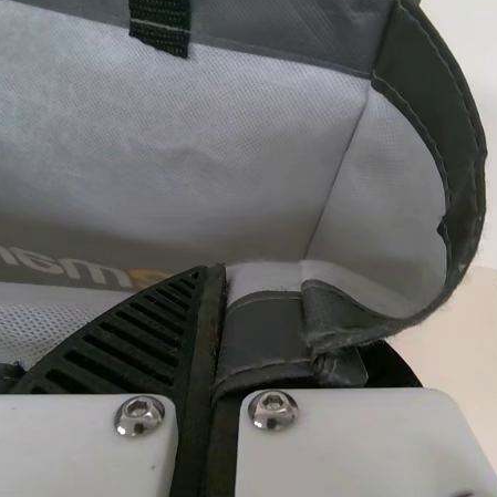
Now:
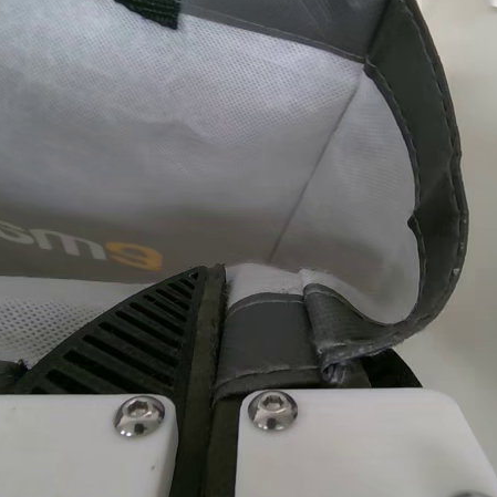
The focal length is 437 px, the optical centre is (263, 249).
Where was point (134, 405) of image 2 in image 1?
on the gripper
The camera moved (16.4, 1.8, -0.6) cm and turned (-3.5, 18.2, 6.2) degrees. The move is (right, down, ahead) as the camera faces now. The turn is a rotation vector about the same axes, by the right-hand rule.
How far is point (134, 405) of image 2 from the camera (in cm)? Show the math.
Same point in image 1: it moves with the camera, so can't triangulate
Estimated depth ≈ 6.5 cm
